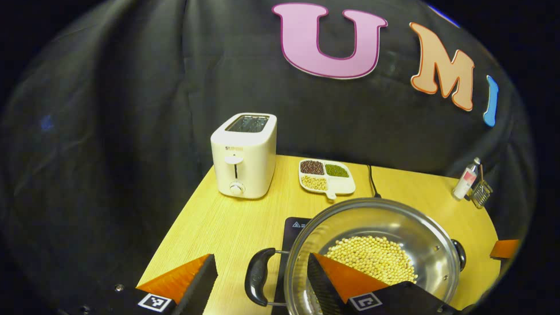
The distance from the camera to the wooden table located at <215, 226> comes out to 31.6 cm.
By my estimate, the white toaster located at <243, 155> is 34.1 cm from the camera.
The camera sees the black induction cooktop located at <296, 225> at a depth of 28.6 cm.
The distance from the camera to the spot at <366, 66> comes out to 42.0 cm.
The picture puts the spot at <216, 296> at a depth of 18.2 cm.
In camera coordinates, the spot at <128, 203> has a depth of 35.3 cm.
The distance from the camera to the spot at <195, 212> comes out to 34.7 cm.
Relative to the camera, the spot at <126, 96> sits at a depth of 30.8 cm.
